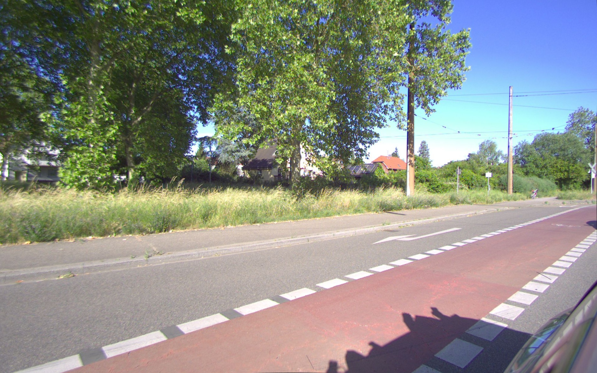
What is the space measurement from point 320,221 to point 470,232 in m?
4.80

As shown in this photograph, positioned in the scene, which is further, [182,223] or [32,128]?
[32,128]

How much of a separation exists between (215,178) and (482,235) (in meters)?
44.0

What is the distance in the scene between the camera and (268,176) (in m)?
42.7

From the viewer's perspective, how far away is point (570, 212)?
16.5 metres

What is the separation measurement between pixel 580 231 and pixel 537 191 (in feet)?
85.1

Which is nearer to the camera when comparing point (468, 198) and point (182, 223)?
point (182, 223)

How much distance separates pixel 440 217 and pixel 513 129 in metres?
22.4

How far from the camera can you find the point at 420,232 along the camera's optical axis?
9.59 meters

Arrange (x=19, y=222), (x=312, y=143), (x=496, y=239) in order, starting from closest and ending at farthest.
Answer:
(x=19, y=222)
(x=496, y=239)
(x=312, y=143)

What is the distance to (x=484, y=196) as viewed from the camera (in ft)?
81.3

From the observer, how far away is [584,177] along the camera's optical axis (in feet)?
189

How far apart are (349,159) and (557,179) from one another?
45917mm

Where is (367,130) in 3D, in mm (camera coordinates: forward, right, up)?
(16366, 3890, 2702)

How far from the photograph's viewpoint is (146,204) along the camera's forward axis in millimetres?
8444

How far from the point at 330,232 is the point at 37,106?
2652cm

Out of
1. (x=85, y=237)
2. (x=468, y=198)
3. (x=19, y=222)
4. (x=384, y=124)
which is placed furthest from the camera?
(x=468, y=198)

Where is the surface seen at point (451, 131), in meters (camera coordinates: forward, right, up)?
(24.09, 12.26, 3.89)

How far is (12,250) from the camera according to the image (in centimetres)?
607

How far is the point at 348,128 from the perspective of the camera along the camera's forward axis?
2007 centimetres

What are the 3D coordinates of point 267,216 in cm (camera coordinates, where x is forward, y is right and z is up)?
(1058, -93, -109)

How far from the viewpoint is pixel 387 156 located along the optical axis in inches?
3069
